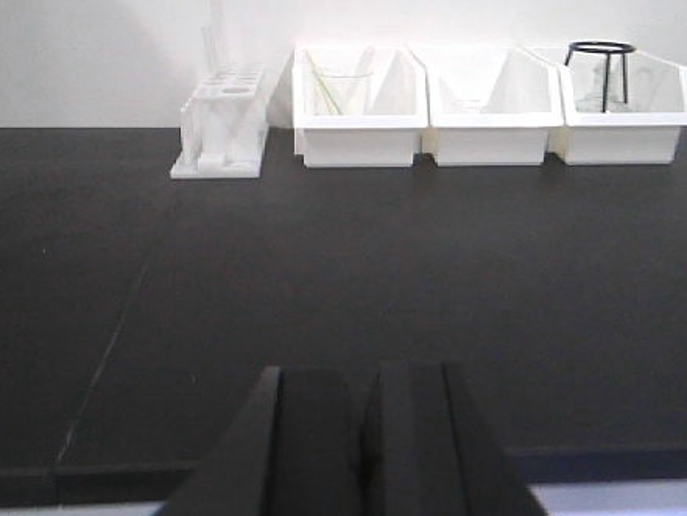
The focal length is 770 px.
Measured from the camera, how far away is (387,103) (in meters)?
1.038

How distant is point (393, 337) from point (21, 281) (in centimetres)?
30.2

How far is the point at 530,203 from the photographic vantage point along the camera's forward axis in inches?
30.95

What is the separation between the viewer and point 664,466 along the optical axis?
0.428m

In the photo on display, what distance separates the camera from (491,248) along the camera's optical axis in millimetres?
676

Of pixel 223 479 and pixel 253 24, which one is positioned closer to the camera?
pixel 223 479

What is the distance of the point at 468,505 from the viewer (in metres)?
0.085

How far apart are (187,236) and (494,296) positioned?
0.285m

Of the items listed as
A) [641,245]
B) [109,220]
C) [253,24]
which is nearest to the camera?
[641,245]

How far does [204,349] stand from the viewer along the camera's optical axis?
518 millimetres

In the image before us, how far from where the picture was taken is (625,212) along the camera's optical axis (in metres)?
0.762

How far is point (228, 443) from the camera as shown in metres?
0.099

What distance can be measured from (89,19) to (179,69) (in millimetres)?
130

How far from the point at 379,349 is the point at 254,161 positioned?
1.410 feet

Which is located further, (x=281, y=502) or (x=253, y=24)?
(x=253, y=24)

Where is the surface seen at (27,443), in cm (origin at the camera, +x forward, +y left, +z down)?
(42.8, 17.2, 10.1)

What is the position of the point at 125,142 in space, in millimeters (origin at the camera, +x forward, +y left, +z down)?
(994, 281, -149)
